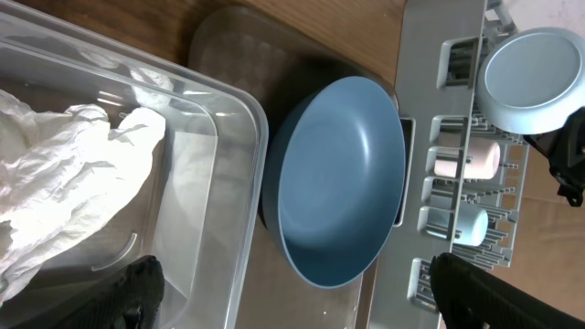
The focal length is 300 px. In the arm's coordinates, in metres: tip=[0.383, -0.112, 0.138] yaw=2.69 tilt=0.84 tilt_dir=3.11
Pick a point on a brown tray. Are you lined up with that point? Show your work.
Brown tray: at (250, 51)
Where the gripper would land if lowered straight down: (139, 193)
Error right in the picture ≈ 0.092 m
Error up in the picture ≈ 0.104 m
Picture right, in the arm's axes = (cos(yaw), sin(yaw)) = (cos(2.69), sin(2.69)) = (-0.900, 0.436)
Picture up, in the arm's axes = (-sin(yaw), cos(yaw)) = (-0.436, -0.900)
Move = error right × picture right + error up × picture up = 0.092 × (-0.900, 0.436) + 0.104 × (-0.436, -0.900) = (-0.128, -0.053) m
Target = tip + move = (0.383, -0.112) + (-0.128, -0.053) = (0.255, -0.165) m
Distance to move = √((-0.128)² + (-0.053)²) = 0.139 m
Lined up (within 0.02 m)? 0.139 ≥ 0.02, so no
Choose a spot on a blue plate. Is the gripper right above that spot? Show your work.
Blue plate: at (334, 183)
Where the gripper would land if lowered straight down: (139, 193)
Error right in the picture ≈ 0.206 m
Error up in the picture ≈ -0.021 m (measured parallel to the ground, though from here the point appears above the landing spot)
Picture right, in the arm's axes = (cos(yaw), sin(yaw)) = (cos(2.69), sin(2.69)) = (-0.900, 0.436)
Picture up, in the arm's axes = (-sin(yaw), cos(yaw)) = (-0.436, -0.900)
Move = error right × picture right + error up × picture up = 0.206 × (-0.900, 0.436) + (-0.021) × (-0.436, -0.900) = (-0.176, 0.109) m
Target = tip + move = (0.383, -0.112) + (-0.176, 0.109) = (0.207, -0.003) m
Distance to move = √((-0.176)² + 0.109²) = 0.207 m
Lined up (within 0.02 m)? 0.207 ≥ 0.02, so no
